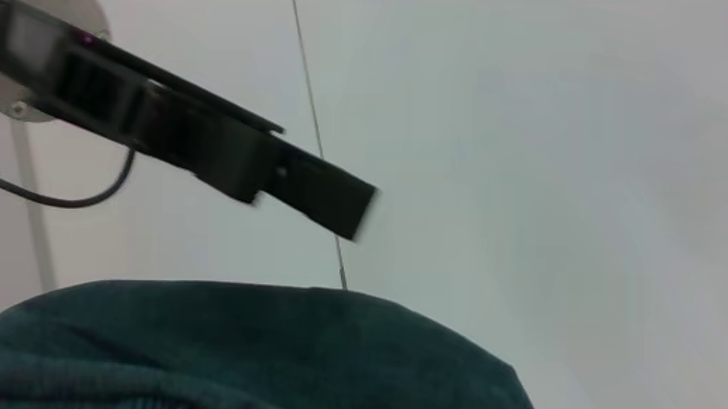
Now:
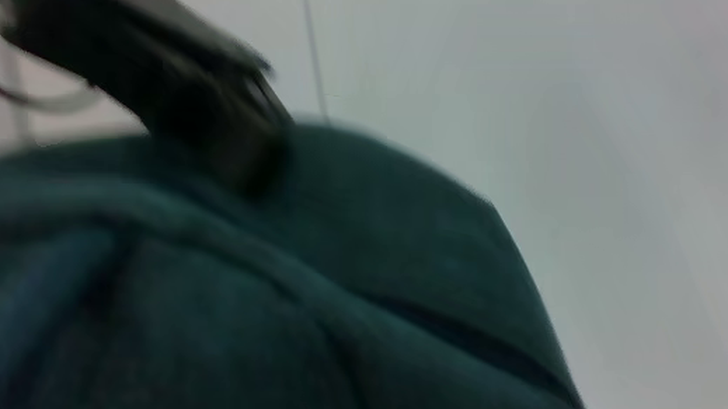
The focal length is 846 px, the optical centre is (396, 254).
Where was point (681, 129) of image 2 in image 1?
[672, 208]
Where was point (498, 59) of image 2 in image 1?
[495, 145]
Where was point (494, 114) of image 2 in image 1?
[494, 196]
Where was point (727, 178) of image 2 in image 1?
[720, 253]
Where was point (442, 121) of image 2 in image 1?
[445, 204]
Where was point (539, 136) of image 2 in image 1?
[538, 217]
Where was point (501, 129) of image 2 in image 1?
[502, 211]
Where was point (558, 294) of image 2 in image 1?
[566, 369]
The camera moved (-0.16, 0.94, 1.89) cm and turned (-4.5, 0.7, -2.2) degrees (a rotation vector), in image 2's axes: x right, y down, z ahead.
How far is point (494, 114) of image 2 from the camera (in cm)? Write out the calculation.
Same point in image 1: (494, 196)
Lens distortion: small
Without the rotation = (494, 196) rotated by (4.5, -0.7, 2.2) degrees = (488, 133)
Disparity in y = 133 - 114 = 19 px
Pixels from centre = 133 - 254 = -121 px
Depth = (focal length × move down - pixels from centre × move ahead) / disparity = (846 × 0.94 - (-121) × 1.89) / 19 = (795.24 - (-228.69)) / 19 = 1023.93 / 19 = 53.9 cm
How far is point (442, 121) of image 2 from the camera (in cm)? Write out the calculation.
Same point in image 1: (445, 204)
Lens distortion: small
Without the rotation = (445, 204) rotated by (4.5, -0.7, 2.2) degrees = (438, 139)
Disparity in y = 139 - 121 = 18 px
Pixels from centre = 139 - 254 = -115 px
Depth = (focal length × move down - pixels from centre × move ahead) / disparity = (846 × 0.94 - (-115) × 1.89) / 18 = (795.24 - (-217.35)) / 18 = 1012.59 / 18 = 56.3 cm
